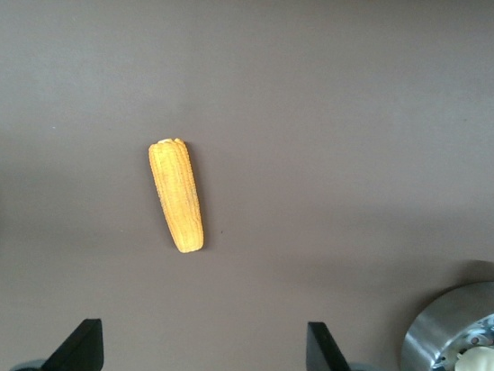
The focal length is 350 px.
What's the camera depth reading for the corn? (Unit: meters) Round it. Roughly 0.46 m
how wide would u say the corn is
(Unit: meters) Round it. Roughly 0.05 m
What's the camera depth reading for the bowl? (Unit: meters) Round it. Roughly 0.43 m
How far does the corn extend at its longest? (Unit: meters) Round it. Roughly 0.15 m
